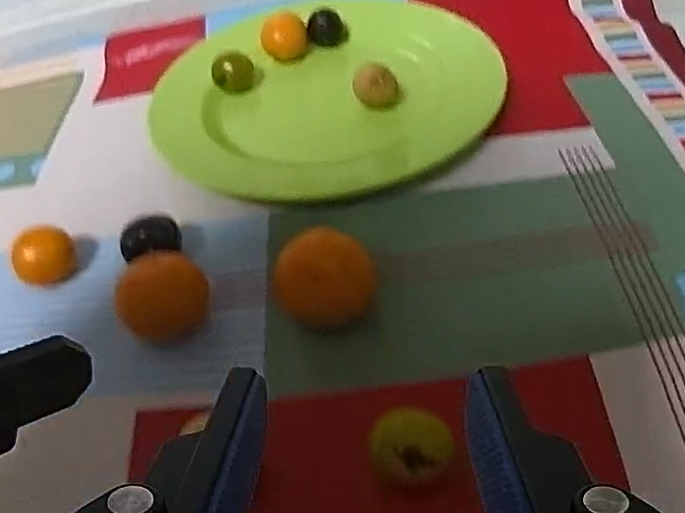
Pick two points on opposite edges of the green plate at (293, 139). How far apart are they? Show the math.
True span ≈ 21.6 cm
Edge pixels: (149, 129), (505, 70)
Apparent span = √((505 - 149)² + (129 - 70)²) = 361 px
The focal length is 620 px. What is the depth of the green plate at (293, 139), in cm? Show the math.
Distance = focal length · true span / apparent span = 620 · 21.6 / 361 = 37.1 cm
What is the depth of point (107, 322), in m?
0.274
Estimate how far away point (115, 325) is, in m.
0.273
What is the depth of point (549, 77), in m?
0.389
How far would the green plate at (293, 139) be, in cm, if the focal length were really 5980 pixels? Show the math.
Distance = focal length · true span / apparent span = 5980 · 21.6 / 361 = 357.8 cm
